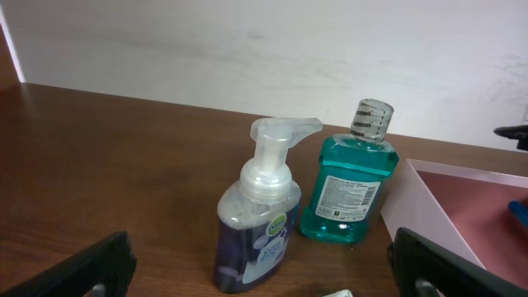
Please estimate how far the soap bottle located at [259, 201] lies ahead of the gripper tips along its pointing axis. Roughly is fine. 10 centimeters.
I need to line up with the teal mouthwash bottle located at [358, 157]. How far sideways? Roughly is fine. 9 centimeters to the right.
Tell me the along-axis distance from the gripper's tips to the teal mouthwash bottle located at [358, 157]. Roughly is fine. 16 centimeters.
